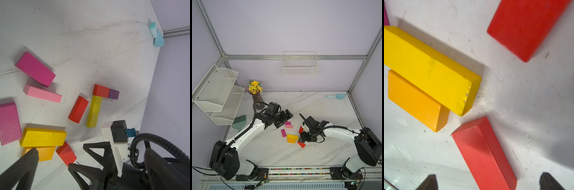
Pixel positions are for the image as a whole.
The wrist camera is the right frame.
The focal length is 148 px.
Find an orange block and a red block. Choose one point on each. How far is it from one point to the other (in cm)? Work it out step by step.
Orange block: at (415, 101), depth ≈ 12.7 cm
Red block: at (485, 156), depth ≈ 11.5 cm
Difference in the image plane ≈ 7.1 cm
Depth difference = 12.7 - 11.5 = 1.2 cm
Total distance = √(difference in the image plane² + depth difference²) = √(7.1² + 1.2²) = 7.2 cm
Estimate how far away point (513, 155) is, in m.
0.122
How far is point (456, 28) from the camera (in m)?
0.107
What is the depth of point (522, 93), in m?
0.103
